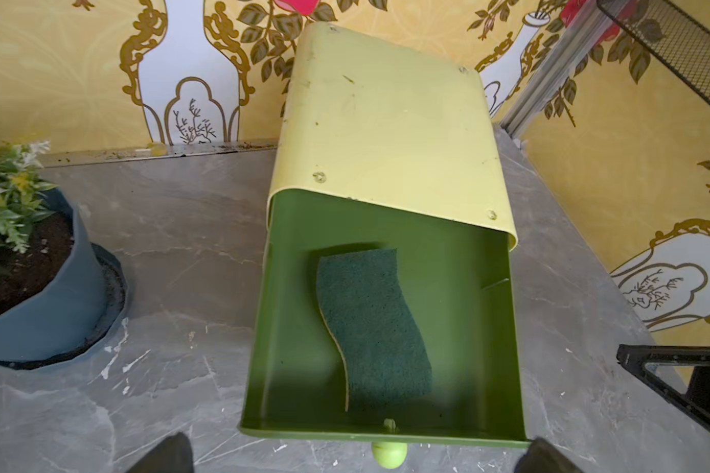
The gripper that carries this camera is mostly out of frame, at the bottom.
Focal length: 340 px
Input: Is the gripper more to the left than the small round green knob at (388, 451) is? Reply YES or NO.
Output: YES.
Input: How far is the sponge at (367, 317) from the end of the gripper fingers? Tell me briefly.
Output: Distance is 16.7 centimeters.
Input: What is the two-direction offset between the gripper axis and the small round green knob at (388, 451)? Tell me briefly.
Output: Move the gripper 2.5 centimeters right and 11.3 centimeters down.
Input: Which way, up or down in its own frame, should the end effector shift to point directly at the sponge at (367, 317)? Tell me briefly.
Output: The gripper should go down.
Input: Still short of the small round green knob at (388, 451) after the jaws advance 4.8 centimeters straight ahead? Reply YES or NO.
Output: YES.
